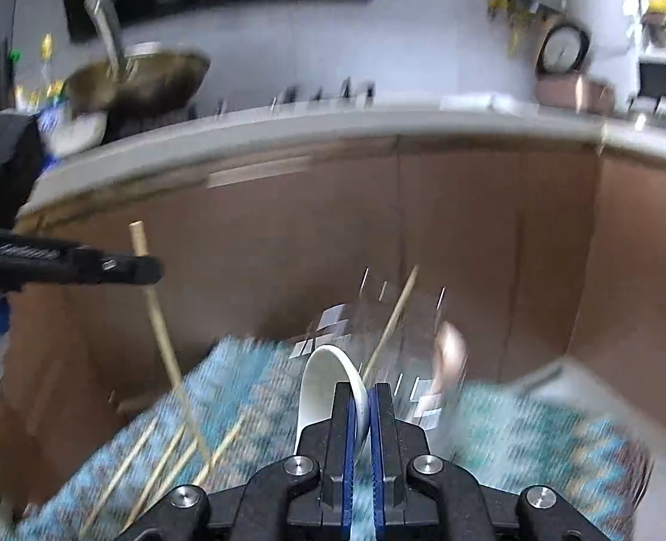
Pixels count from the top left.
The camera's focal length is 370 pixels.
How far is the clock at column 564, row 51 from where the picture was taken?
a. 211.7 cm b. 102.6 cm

b. 102.6 cm

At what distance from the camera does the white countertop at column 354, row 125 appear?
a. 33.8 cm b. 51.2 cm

b. 51.2 cm

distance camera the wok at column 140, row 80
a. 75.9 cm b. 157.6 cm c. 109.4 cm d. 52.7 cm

d. 52.7 cm

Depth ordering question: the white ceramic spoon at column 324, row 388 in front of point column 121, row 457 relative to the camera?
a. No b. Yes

b. Yes

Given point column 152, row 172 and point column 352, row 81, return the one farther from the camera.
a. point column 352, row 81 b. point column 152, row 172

a. point column 352, row 81

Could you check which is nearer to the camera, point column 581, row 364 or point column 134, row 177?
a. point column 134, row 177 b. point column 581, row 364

a. point column 134, row 177

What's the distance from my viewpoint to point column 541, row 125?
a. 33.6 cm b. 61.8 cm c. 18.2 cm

b. 61.8 cm

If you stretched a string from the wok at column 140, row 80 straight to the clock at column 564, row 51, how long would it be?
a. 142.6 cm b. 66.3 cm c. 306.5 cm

a. 142.6 cm

